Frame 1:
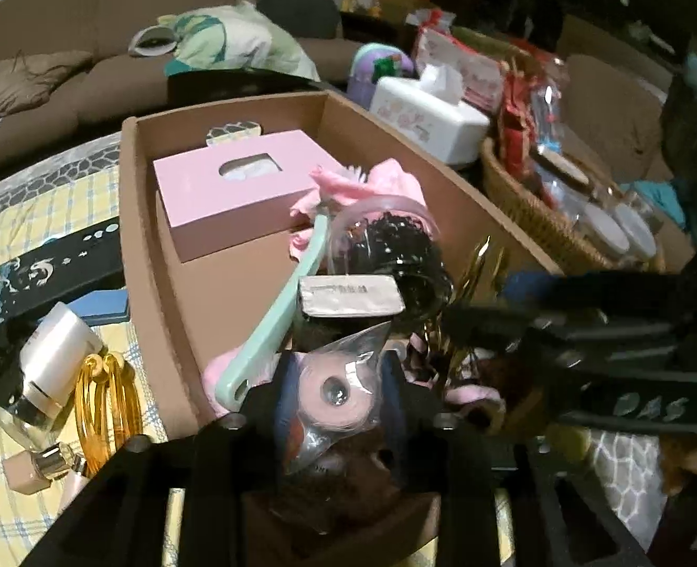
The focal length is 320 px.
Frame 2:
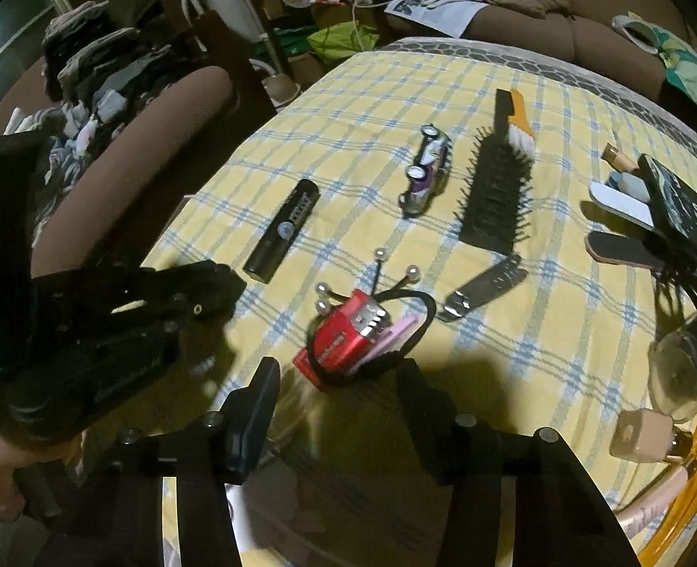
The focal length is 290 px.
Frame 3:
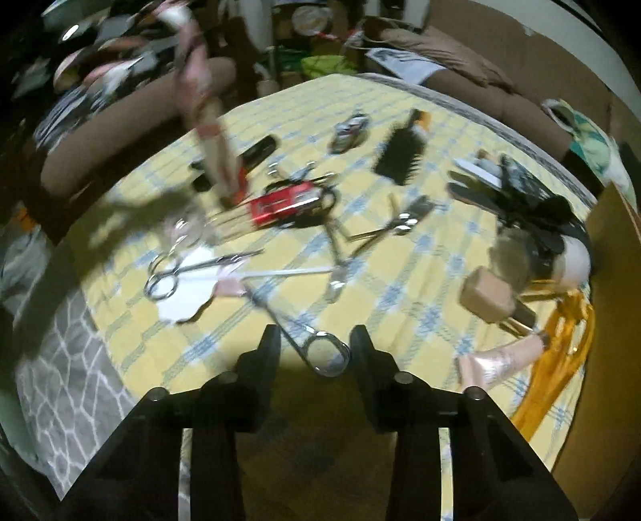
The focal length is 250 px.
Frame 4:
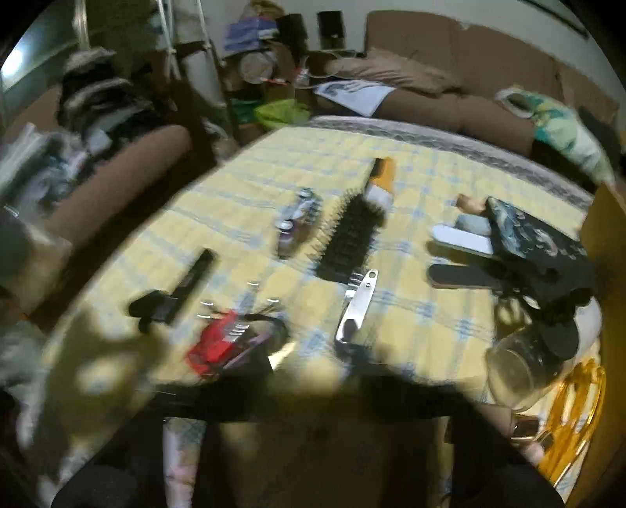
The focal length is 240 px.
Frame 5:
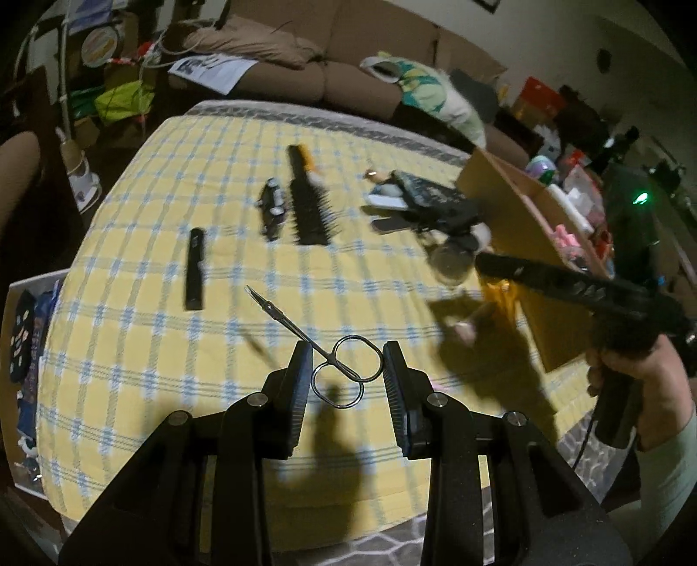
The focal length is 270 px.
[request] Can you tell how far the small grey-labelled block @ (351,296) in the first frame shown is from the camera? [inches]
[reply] 6.4 in
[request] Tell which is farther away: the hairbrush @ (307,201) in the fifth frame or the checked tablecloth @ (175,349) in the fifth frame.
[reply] the hairbrush
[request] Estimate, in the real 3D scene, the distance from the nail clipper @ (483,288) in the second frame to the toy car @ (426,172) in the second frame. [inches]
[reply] 2.7 in
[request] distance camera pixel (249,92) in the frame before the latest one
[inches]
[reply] 49.9 in
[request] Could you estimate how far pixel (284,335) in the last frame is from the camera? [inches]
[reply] 7.4 in
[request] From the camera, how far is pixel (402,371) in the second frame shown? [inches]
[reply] 3.9 in
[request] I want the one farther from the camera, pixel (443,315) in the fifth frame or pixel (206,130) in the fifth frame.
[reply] pixel (206,130) in the fifth frame
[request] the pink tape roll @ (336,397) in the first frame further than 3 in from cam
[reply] yes
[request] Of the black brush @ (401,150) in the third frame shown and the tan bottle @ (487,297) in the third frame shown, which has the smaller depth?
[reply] the tan bottle
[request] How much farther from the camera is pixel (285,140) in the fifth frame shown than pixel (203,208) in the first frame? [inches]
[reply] 4.9 in
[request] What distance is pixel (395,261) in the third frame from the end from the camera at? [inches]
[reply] 5.8 in
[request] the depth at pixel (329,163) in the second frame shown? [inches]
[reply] 8.1 in
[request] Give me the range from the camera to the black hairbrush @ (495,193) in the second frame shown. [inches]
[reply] 5.9 in
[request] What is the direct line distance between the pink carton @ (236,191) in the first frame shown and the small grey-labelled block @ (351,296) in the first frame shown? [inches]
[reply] 6.1 in
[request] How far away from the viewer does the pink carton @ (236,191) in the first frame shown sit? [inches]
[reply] 9.9 in
